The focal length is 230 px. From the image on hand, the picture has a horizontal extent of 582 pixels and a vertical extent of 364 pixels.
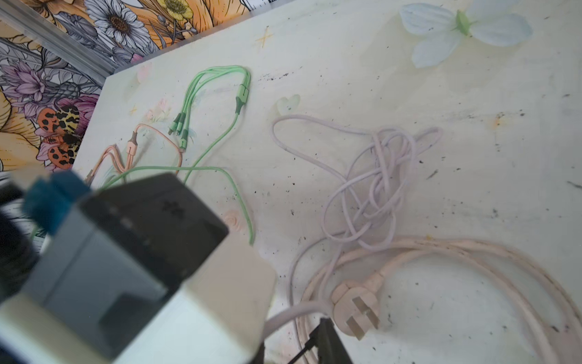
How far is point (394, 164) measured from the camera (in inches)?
8.49

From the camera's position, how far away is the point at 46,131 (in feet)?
1.877

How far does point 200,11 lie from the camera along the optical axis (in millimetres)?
464

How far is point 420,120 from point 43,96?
2.657ft

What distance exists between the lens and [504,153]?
0.181m

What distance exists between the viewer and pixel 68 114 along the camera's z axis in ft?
2.000

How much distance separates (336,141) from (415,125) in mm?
75

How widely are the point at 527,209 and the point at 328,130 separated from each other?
0.573 feet

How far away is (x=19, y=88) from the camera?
1.765 feet

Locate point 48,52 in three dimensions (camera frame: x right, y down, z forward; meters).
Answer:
(-0.588, -0.292, 0.583)

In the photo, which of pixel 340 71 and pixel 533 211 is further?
pixel 340 71

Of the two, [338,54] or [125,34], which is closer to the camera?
[338,54]

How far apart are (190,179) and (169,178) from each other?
302 millimetres

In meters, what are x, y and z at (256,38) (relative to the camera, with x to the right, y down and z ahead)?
(-0.054, -0.207, 0.377)

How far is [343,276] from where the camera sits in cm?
20.3

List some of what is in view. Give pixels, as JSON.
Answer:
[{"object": "tangled lilac cable", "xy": [370, 182]}, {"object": "orange cable", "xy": [134, 142]}]

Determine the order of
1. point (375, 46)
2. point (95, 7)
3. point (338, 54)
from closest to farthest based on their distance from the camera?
point (375, 46)
point (338, 54)
point (95, 7)

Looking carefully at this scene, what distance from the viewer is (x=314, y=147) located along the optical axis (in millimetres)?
263
